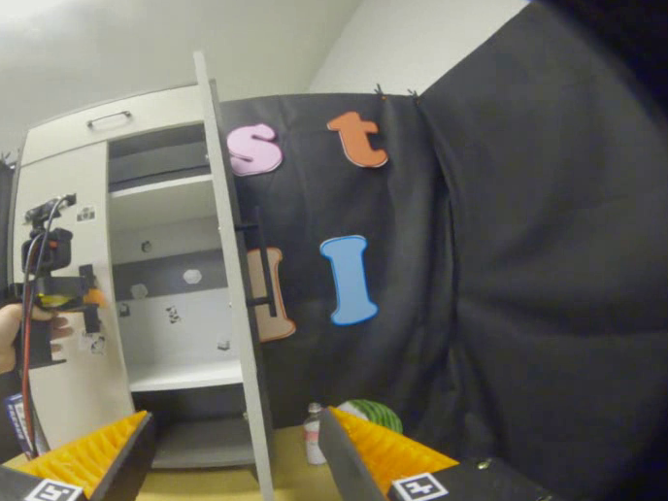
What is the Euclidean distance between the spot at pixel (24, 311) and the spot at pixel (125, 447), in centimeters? 31.6 cm.
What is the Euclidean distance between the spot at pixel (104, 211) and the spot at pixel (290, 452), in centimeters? 87.0 cm.
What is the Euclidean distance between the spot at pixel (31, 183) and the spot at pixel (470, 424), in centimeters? 168.5 cm.
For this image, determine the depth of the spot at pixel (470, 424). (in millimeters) 990 mm.
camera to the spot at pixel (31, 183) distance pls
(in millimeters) 450 mm.
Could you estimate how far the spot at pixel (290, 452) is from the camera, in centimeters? 71.3 cm.
